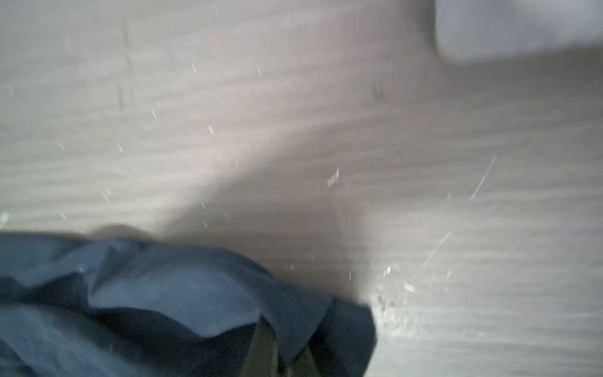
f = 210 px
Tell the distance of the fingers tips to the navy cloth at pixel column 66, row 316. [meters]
Around 0.219 m to the navy cloth at pixel column 66, row 316.
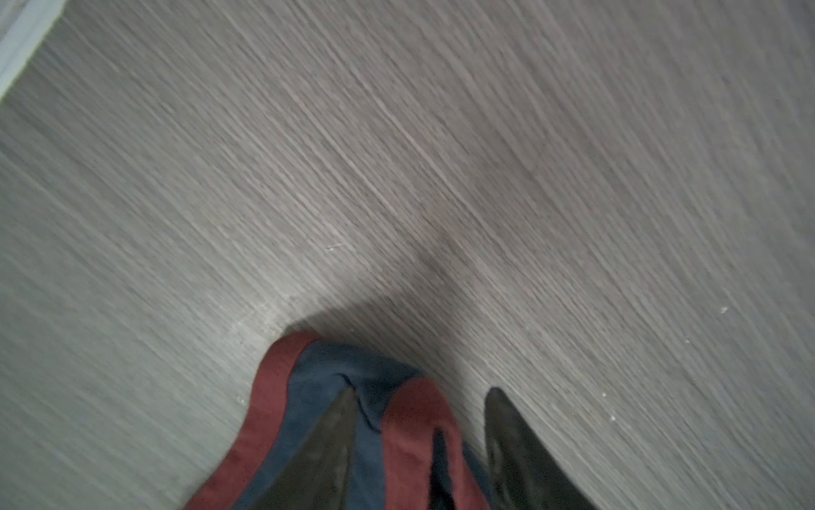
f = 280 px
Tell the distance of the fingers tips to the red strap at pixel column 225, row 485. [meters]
Around 0.125 m to the red strap at pixel column 225, row 485.
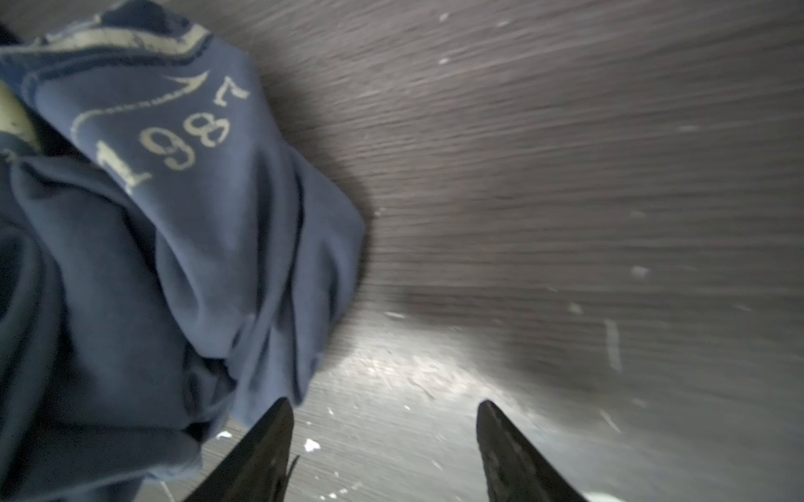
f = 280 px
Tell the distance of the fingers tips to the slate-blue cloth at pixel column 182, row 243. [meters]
Around 0.088 m to the slate-blue cloth at pixel column 182, row 243.
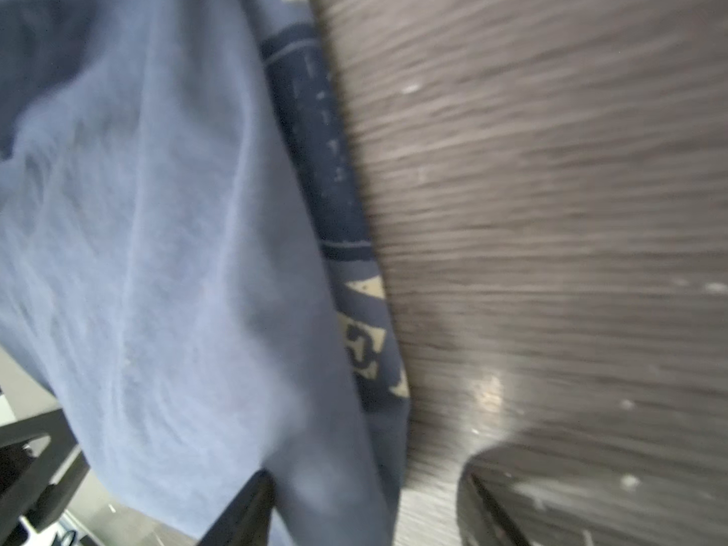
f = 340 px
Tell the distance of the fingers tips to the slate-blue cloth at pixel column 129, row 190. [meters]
Around 0.094 m to the slate-blue cloth at pixel column 129, row 190.
